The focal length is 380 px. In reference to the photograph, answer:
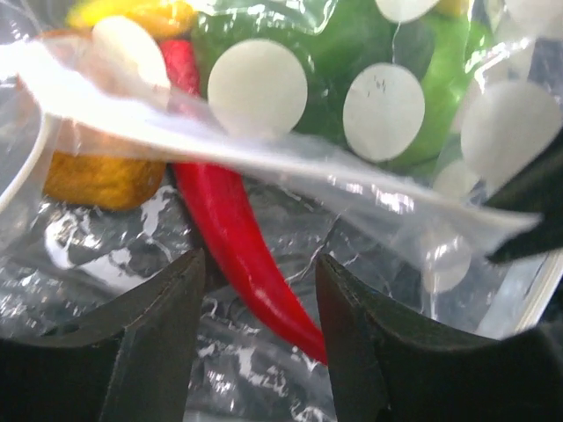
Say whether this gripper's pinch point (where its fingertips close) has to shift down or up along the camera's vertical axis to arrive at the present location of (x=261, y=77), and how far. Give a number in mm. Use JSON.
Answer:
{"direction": "up", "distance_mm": 57}

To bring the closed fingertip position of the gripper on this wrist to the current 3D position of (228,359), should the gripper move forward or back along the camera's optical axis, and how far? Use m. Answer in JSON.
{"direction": "forward", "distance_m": 0.032}

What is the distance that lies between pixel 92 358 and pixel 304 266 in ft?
0.518

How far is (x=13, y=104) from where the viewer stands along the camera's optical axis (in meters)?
0.149

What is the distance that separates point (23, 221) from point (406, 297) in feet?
0.687

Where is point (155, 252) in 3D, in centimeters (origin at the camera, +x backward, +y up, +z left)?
(-17.0, -1.9, 5.7)

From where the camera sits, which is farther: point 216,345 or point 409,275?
point 409,275

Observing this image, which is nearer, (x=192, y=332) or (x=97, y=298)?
(x=192, y=332)

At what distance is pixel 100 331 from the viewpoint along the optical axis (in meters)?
0.071

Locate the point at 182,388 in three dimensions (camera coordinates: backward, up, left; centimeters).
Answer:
(-11.3, -5.4, 3.0)

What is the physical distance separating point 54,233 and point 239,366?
10.4 cm

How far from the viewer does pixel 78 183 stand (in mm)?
136

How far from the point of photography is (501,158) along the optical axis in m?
0.103

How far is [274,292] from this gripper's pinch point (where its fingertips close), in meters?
0.021

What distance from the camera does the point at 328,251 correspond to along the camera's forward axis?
0.214m

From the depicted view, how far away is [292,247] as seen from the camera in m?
0.203

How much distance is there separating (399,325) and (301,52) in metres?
0.078

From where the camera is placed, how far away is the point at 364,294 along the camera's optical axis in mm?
101

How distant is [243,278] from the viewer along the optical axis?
16.1 cm

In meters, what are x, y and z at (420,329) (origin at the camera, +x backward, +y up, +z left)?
(-0.076, -0.023, -0.027)

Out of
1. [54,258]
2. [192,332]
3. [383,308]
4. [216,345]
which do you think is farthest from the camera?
[216,345]

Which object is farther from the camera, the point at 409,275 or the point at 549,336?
the point at 409,275

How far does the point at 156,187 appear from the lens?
0.519 feet

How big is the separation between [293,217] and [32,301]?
0.126 metres

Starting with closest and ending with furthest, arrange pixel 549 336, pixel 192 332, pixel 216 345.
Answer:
pixel 549 336 → pixel 192 332 → pixel 216 345

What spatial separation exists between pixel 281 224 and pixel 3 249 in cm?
12.3

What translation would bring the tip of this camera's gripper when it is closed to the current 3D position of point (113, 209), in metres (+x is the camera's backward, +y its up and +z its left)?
(-0.014, 0.020, 0.064)
